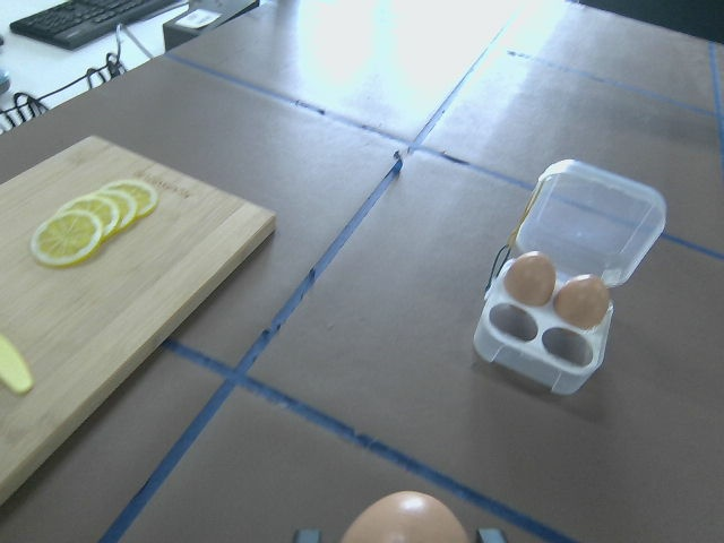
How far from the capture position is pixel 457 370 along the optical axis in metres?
0.43

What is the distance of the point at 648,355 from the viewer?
0.47 meters

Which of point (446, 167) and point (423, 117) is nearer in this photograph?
point (446, 167)

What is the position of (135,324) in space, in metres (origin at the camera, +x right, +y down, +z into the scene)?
(-0.174, 0.038, 0.403)

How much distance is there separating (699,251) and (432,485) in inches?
16.89

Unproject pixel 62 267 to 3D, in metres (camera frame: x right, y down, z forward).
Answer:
(-0.247, -0.006, 0.433)

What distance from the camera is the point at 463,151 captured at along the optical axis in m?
0.67

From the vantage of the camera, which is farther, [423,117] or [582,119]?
[582,119]

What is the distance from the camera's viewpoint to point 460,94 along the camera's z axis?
0.77 meters

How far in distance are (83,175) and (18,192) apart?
0.06 meters

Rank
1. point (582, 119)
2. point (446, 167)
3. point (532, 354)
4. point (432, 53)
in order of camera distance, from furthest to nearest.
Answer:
point (432, 53) > point (582, 119) > point (446, 167) > point (532, 354)

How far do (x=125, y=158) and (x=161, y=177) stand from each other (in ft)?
0.16

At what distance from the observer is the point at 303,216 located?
1.784ft

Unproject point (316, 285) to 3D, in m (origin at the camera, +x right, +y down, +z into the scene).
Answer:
(-0.042, 0.010, 0.478)

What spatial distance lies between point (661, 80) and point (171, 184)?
2.736ft

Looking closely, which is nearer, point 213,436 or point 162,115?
point 213,436

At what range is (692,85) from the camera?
907mm

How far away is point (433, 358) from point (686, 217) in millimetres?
399

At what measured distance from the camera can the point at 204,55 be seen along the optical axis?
772 mm

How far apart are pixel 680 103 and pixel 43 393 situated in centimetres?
94.9

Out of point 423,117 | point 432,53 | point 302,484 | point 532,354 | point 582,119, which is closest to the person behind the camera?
point 302,484

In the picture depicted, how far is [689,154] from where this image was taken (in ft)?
2.40

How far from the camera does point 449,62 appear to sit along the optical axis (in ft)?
2.79
